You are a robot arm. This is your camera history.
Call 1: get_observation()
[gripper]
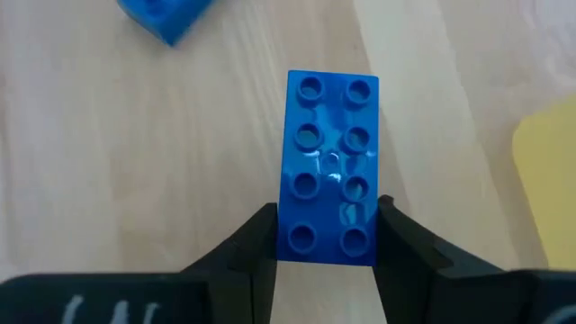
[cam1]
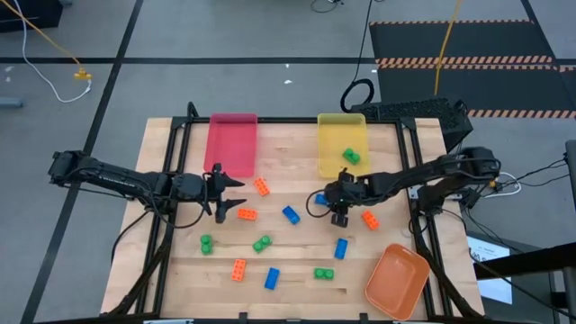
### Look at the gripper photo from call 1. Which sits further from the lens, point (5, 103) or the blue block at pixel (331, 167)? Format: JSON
{"result": "point (5, 103)"}

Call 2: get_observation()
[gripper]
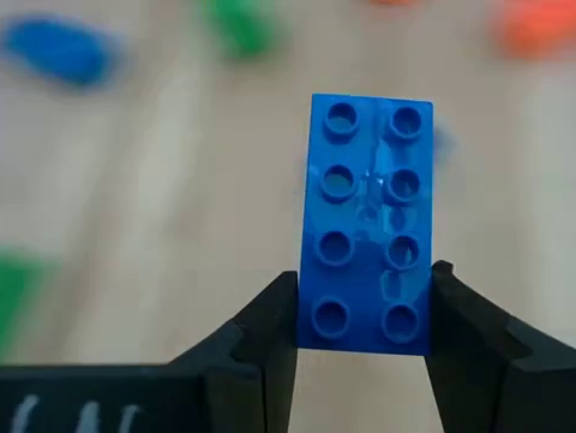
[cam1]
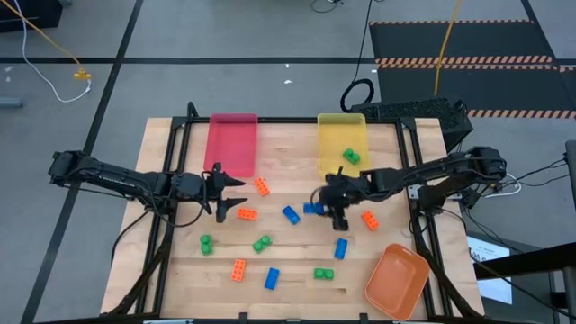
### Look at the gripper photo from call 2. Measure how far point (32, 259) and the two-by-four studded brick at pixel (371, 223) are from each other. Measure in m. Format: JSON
{"result_m": 0.206}

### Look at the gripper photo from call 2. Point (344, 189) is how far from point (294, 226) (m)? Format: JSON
{"result_m": 0.116}

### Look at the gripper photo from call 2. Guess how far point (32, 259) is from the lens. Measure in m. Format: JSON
{"result_m": 0.221}

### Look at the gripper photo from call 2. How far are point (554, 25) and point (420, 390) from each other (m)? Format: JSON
{"result_m": 0.238}

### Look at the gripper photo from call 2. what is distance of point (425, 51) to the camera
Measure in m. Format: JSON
{"result_m": 0.240}

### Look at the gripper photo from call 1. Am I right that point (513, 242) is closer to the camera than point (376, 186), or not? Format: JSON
{"result": false}

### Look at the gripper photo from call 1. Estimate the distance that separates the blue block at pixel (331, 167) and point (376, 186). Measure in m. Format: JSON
{"result_m": 0.015}

